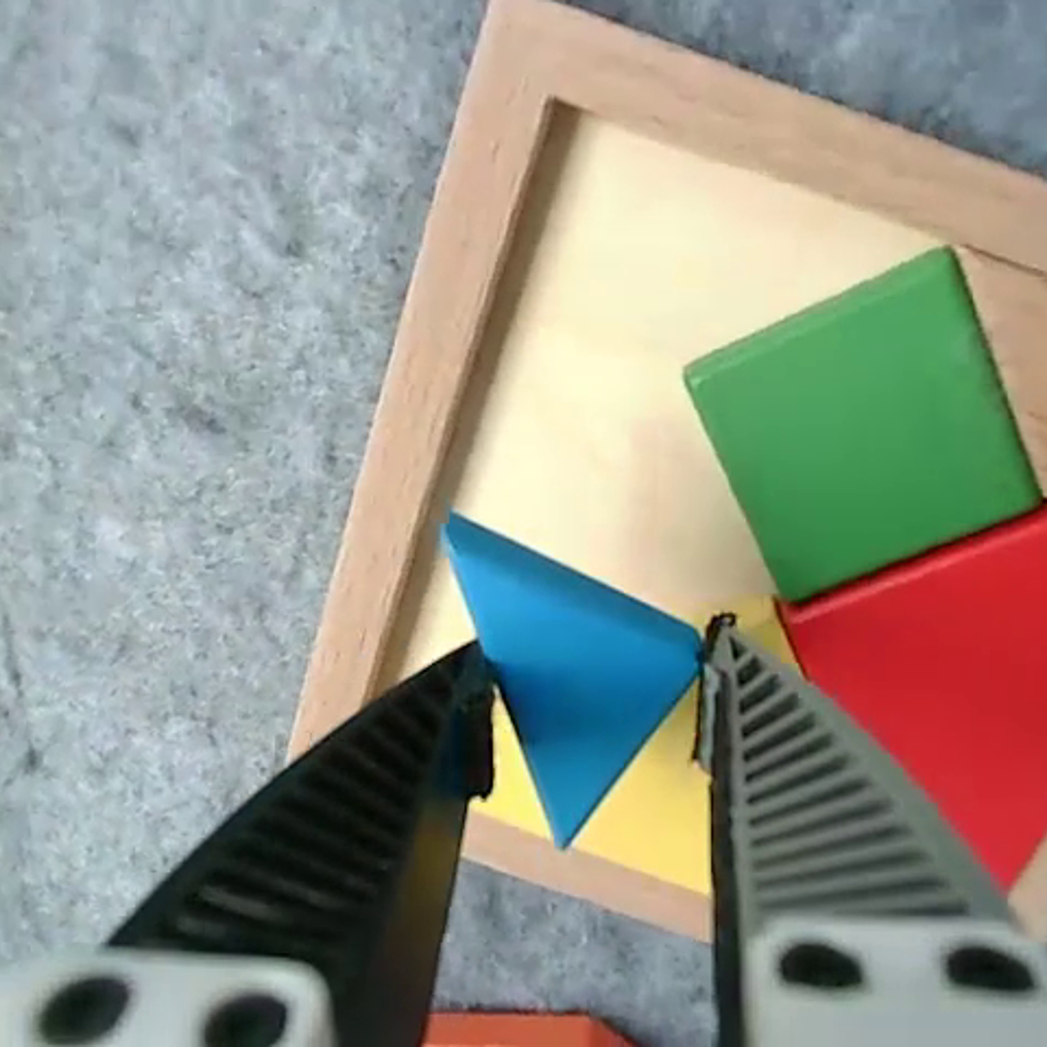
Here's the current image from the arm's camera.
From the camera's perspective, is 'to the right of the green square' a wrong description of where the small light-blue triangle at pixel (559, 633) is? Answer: yes
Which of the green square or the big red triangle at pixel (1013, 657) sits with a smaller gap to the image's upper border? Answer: the green square
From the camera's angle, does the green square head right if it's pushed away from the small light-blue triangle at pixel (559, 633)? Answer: yes
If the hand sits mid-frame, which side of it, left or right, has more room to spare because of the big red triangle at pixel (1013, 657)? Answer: left
